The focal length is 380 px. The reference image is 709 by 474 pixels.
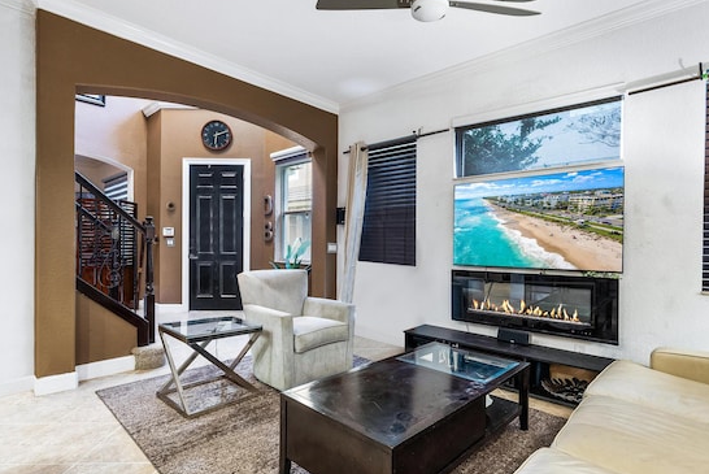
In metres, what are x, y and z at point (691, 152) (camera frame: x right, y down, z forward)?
(2.18, -0.55, 2.44)

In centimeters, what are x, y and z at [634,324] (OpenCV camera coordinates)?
(199, 62, 265)

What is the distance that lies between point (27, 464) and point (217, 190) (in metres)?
4.75

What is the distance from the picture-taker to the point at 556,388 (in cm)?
266

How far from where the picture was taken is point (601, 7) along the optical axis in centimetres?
268

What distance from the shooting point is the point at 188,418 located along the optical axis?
2403 mm

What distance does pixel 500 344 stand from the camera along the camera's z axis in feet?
9.96

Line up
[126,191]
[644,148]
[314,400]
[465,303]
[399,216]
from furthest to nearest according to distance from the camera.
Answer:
[126,191], [399,216], [465,303], [644,148], [314,400]

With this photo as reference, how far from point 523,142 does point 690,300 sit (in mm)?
1639

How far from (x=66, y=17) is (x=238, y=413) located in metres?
3.12

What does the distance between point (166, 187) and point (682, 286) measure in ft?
21.2

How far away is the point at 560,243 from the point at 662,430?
1.71 meters

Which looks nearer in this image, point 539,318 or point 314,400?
point 314,400

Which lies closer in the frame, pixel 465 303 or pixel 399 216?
pixel 465 303

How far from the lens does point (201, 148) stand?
6303 millimetres

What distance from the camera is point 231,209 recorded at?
624 centimetres

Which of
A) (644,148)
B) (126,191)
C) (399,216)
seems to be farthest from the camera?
(126,191)

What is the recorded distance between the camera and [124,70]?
315 centimetres

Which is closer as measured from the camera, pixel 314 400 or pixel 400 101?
pixel 314 400

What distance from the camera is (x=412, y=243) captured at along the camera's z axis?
3.98 meters

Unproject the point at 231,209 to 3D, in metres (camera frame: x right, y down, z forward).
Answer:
(-1.99, -0.44, 6.24)

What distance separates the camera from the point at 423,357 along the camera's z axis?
8.05 ft

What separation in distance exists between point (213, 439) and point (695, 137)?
3508 mm
